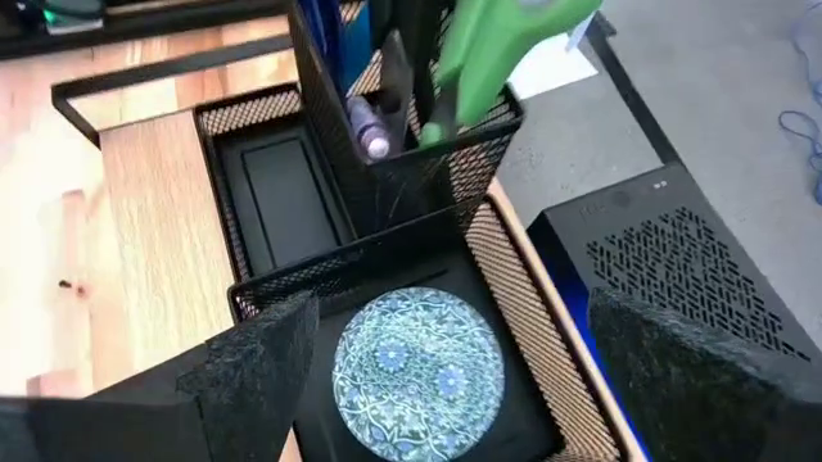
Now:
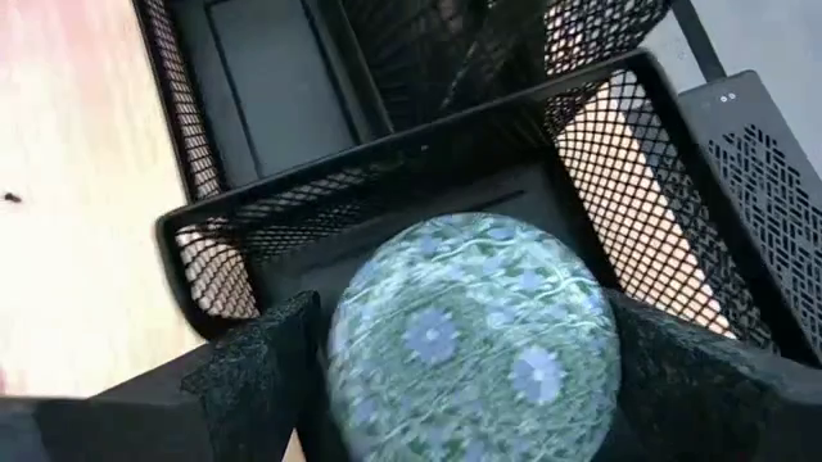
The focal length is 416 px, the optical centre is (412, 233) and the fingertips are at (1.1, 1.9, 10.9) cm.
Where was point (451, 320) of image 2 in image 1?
[403, 346]
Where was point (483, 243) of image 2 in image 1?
[425, 304]
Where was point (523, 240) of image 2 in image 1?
[449, 304]
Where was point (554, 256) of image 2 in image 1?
[467, 314]
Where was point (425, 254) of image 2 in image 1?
[391, 309]
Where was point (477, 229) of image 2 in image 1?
[422, 296]
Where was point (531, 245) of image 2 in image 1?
[453, 308]
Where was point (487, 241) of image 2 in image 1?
[427, 304]
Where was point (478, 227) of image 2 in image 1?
[423, 295]
